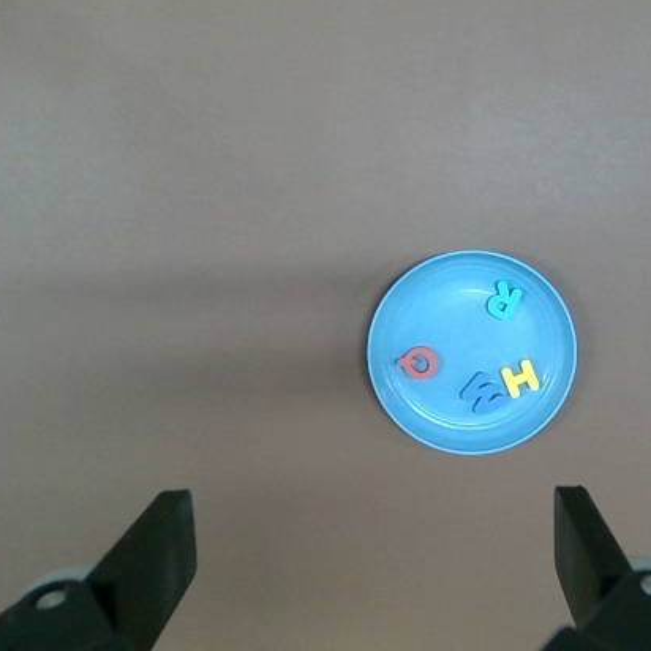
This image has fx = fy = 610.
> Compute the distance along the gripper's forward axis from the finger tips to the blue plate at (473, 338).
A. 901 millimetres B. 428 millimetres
B
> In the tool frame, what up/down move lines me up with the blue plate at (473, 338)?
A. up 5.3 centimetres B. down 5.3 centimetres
B
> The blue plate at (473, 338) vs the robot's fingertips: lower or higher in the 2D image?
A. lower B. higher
B
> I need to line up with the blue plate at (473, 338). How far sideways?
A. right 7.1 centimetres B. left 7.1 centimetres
A
